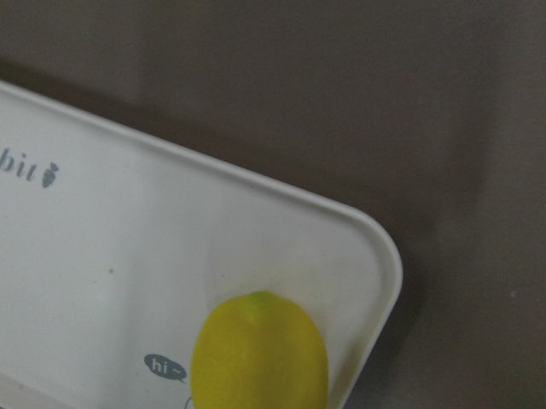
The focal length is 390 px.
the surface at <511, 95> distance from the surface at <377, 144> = 6 centimetres.
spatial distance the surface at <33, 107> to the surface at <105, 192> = 6 centimetres.
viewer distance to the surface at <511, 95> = 16 centimetres.
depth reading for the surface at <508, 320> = 19 centimetres.
